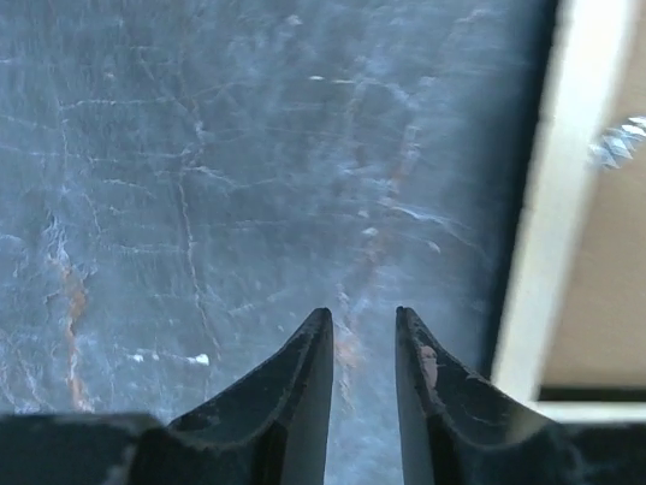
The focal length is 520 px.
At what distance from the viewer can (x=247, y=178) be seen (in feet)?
0.536

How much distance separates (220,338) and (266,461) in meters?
0.149

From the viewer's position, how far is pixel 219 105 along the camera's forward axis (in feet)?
0.501

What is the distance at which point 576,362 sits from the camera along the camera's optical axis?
176 millimetres

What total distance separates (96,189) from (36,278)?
4.5cm

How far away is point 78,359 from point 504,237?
0.542 feet

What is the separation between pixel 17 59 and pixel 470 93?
0.126 meters

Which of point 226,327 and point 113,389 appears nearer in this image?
point 226,327

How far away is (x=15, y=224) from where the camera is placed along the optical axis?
179mm

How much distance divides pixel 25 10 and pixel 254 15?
2.37 inches

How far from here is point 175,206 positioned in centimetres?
17.0

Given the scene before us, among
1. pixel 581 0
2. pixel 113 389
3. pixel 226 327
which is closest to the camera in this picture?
pixel 581 0

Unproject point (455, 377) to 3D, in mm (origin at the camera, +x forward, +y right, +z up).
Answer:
(90, 23, -24)

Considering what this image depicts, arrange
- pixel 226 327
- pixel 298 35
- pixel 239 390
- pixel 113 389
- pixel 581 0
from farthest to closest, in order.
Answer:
pixel 113 389
pixel 226 327
pixel 298 35
pixel 581 0
pixel 239 390

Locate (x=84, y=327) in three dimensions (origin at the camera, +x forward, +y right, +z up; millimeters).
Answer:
(199, -87, -32)

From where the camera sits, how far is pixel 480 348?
7.47 inches

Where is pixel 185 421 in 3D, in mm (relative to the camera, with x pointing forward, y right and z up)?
(73, -19, -25)

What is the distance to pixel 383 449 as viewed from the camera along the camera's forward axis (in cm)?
22.2

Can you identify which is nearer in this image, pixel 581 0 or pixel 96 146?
pixel 581 0

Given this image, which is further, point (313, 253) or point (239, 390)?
point (313, 253)

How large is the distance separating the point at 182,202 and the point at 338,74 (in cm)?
6.4

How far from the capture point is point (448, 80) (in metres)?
0.143

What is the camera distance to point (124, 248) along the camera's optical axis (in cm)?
18.0
